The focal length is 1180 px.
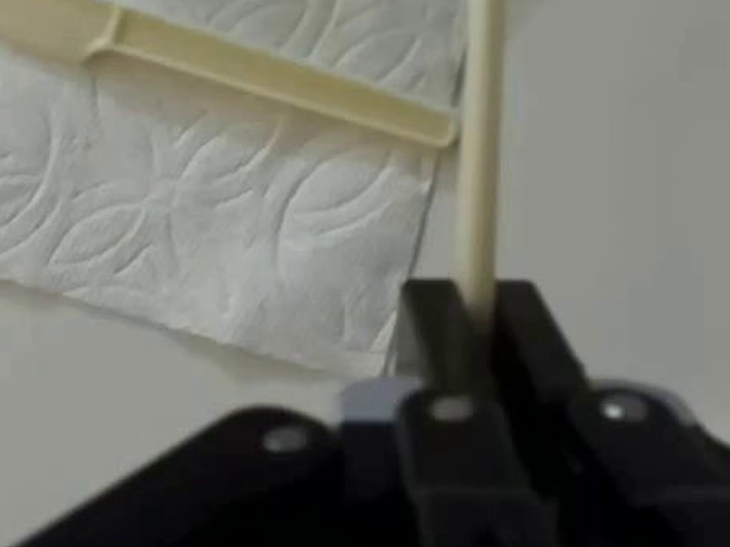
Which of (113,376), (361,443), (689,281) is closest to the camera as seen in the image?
(361,443)

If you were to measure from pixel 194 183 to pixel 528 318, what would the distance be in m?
0.13

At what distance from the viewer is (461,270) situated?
0.619 ft

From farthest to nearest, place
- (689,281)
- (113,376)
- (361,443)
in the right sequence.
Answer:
(113,376) → (689,281) → (361,443)

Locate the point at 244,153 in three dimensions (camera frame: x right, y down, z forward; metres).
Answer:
(-0.027, -0.027, 0.263)

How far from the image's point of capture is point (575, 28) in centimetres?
25.2

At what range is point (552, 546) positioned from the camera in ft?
0.33

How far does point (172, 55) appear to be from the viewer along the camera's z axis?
10.41 inches

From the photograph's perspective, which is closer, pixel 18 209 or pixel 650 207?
pixel 650 207

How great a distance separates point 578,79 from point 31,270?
0.13m

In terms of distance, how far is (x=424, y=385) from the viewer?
140 mm

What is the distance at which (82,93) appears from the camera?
271 millimetres

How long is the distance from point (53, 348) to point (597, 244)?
0.409 ft

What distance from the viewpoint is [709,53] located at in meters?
0.25

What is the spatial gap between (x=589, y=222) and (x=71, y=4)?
128mm

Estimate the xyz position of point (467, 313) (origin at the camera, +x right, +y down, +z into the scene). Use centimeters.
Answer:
(1.4, 0.5, 16.1)

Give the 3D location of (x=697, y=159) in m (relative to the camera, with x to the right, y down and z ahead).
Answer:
(0.067, -0.023, 0.246)

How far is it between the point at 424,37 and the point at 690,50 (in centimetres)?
5.4

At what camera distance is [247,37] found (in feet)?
0.86

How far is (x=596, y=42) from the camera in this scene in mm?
251

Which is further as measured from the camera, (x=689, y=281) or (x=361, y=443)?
(x=689, y=281)

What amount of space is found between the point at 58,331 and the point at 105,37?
0.228ft
